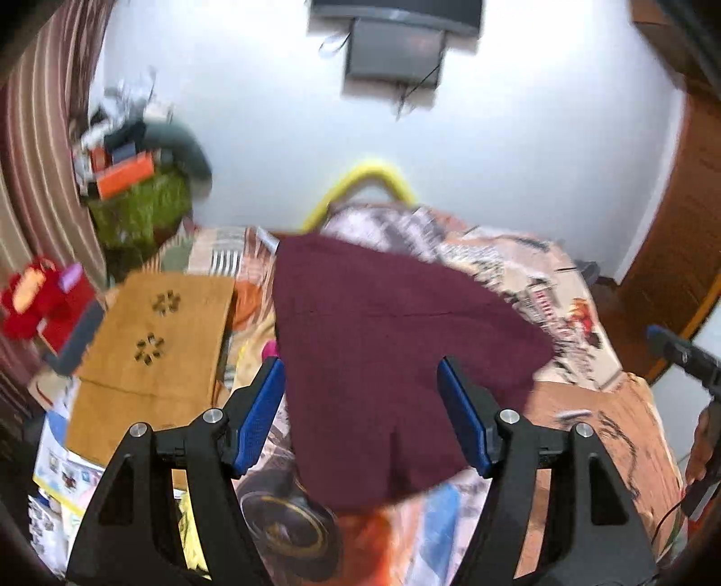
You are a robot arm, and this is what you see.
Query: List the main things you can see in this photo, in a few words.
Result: Maroon cloth, printed bedding, cardboard box, curtain, wooden door, gripper jaws
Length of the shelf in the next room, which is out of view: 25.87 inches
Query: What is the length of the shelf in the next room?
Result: The shelf in the next room is 25.87 inches long.
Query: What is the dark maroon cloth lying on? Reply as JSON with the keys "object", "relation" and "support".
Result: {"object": "dark maroon cloth", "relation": "on", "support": "printed bedding"}
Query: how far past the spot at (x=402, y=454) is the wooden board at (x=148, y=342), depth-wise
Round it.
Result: around 28 centimetres
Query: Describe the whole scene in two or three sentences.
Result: A gripper with blue-padded jaws is held over a bed covered in colourful printed fabric, with a dark maroon cloth spread on top. A brown box-like object and a pile of assorted items are on the left, near a striped curtain. Behind the bed is a pale wall with a dark screen mounted high up, and there is a brown door on the right.
